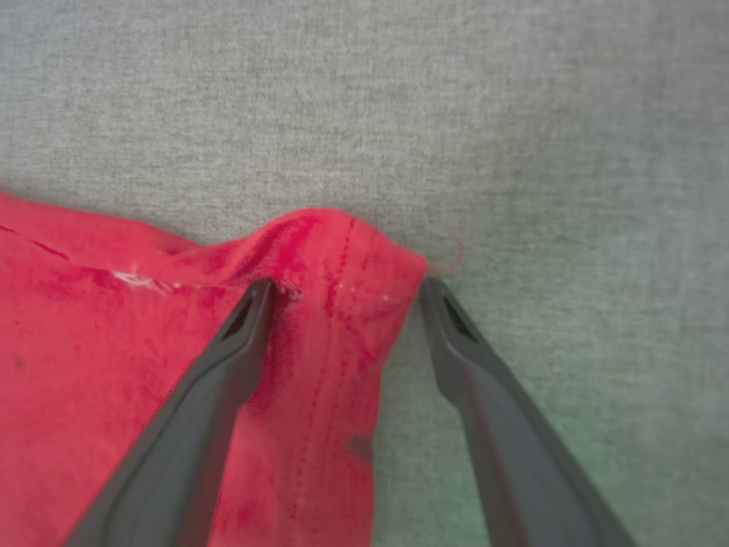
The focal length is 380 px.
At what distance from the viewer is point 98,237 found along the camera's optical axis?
0.098 meters

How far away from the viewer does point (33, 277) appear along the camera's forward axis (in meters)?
0.104

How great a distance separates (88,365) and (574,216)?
138mm

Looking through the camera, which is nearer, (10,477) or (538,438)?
(538,438)

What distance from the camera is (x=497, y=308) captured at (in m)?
0.092

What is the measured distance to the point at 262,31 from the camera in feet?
0.328

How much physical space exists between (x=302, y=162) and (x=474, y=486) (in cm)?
9.4

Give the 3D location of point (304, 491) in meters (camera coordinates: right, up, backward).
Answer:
(-0.016, -0.056, -0.095)

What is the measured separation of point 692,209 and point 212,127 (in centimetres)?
12.3

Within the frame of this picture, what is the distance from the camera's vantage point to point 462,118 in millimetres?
93

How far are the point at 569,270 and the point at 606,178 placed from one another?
0.077 feet

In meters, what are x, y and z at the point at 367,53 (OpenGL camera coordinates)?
(0.001, 0.058, -0.096)

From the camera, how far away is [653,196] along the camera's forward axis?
8.9 cm

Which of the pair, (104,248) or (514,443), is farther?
(104,248)

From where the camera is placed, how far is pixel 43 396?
0.344 feet

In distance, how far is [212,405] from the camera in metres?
0.068

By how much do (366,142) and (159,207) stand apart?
6.2 cm

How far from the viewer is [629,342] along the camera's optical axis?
8.9 centimetres

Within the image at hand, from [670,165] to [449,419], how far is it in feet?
0.263

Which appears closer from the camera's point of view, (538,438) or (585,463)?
(538,438)

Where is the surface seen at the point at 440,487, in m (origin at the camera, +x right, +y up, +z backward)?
(0.019, -0.054, -0.094)
